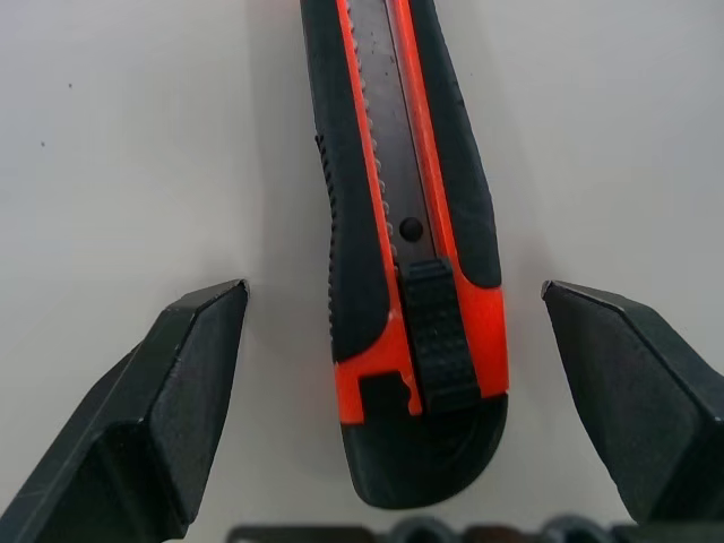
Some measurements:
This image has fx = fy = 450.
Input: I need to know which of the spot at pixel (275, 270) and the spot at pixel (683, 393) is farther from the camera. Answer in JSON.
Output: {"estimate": "spot at pixel (275, 270)"}
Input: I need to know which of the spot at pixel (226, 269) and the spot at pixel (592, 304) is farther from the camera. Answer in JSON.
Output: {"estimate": "spot at pixel (226, 269)"}
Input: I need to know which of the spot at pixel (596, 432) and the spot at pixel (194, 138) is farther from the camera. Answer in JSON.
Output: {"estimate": "spot at pixel (194, 138)"}
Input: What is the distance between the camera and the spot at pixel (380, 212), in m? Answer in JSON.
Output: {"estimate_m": 0.089}
